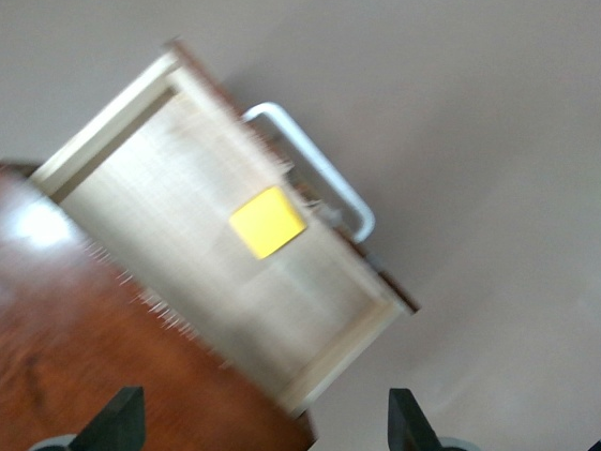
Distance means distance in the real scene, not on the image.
The straight-line distance between the spot at pixel (384, 375) and the spot at pixel (319, 162) is 34.6 centimeters.
The straight-line distance between the spot at pixel (354, 186) and the spot at pixel (215, 44) is 24.9 centimeters.
The straight-line distance between the spot at pixel (369, 124) and the spot at pixel (215, 100) is 25.7 centimeters.
In this image, the depth of the spot at pixel (215, 100) is roughly 35.7 centimeters.
The distance between the lens and the spot at pixel (361, 106) is 55.0 centimeters.
